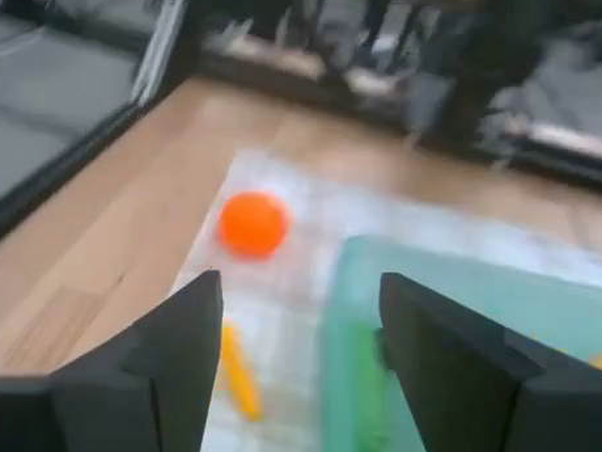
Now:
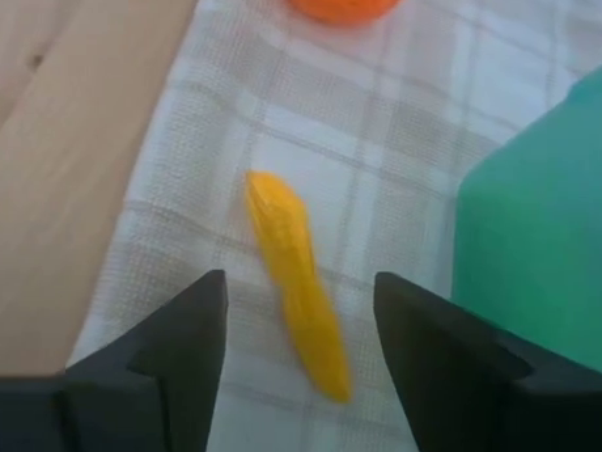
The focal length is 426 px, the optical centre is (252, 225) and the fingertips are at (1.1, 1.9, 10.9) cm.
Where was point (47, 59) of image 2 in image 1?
[125, 277]
